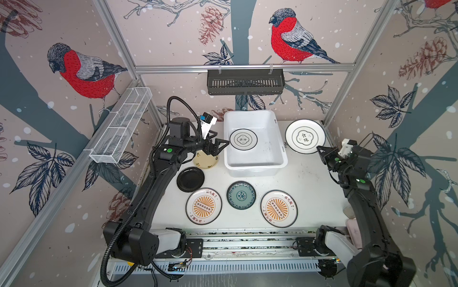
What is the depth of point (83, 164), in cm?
61.0
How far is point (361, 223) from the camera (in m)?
0.477
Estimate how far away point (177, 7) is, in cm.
76.9
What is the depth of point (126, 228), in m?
0.390
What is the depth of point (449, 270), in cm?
55.2
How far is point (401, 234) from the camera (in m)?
0.693
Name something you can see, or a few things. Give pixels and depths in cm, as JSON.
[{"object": "white wire mesh shelf", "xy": [107, 150], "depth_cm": 70.7}, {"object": "black hanging wire basket", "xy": [233, 82], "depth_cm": 108.0}, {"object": "teal floral plate", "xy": [241, 195], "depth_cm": 89.8}]
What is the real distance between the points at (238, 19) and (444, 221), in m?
1.072
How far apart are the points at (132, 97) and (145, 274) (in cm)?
80.9
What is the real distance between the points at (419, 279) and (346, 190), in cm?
52.6
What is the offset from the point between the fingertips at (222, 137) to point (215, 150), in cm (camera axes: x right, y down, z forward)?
-2.0, 4.8, -8.5
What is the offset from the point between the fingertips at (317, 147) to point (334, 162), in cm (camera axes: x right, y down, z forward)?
0.9, 5.0, -11.7
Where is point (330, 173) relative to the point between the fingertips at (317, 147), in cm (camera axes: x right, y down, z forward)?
-0.4, 9.9, -10.7
